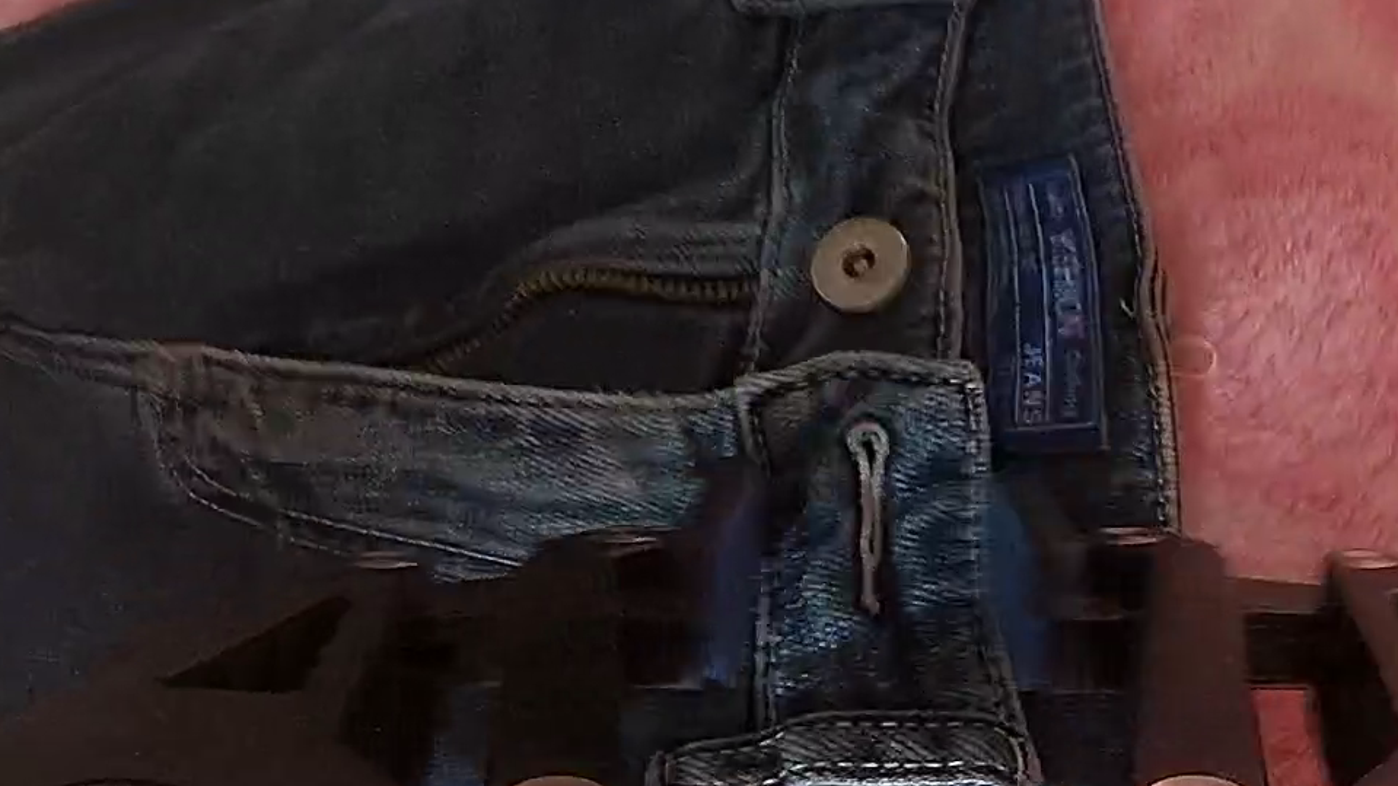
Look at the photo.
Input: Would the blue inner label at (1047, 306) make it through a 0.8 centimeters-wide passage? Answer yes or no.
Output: No
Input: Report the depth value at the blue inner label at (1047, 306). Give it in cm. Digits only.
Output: 18.8
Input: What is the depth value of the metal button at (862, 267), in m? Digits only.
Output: 0.194
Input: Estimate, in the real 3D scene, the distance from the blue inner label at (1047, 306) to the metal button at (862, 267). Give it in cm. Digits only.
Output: 3.4
